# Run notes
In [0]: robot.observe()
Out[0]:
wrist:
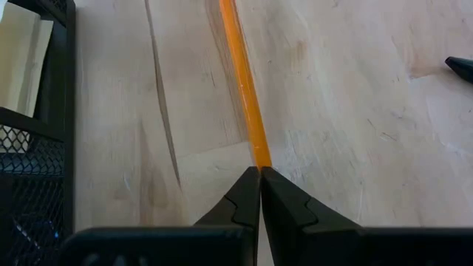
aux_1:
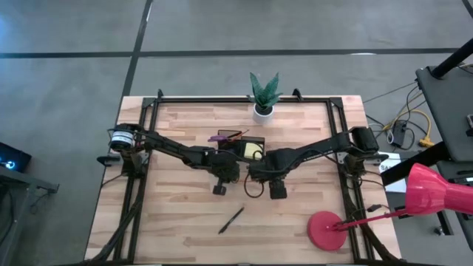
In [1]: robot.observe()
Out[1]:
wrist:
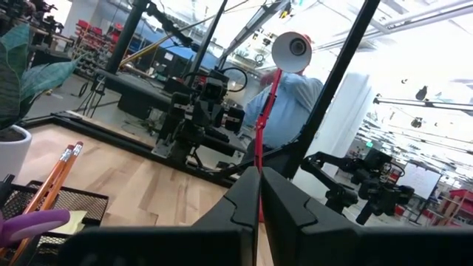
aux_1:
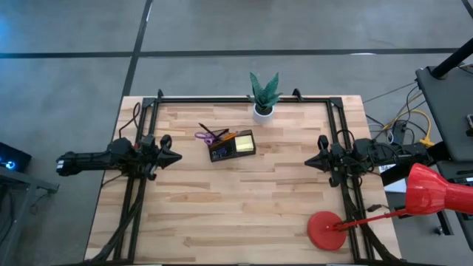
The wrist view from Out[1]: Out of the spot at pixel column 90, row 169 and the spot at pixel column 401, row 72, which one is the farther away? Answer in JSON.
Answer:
{"answer": "spot at pixel column 401, row 72"}
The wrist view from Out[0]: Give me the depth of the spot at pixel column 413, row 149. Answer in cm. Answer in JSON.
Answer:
{"answer_cm": 11.5}
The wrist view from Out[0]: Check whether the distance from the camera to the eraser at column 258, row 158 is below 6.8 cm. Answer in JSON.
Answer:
{"answer": false}
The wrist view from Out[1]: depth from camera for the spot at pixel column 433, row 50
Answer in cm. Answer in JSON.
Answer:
{"answer_cm": 319.7}
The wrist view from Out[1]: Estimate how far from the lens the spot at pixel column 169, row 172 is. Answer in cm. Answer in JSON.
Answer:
{"answer_cm": 56.1}
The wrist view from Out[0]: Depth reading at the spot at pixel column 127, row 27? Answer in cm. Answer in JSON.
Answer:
{"answer_cm": 13.1}
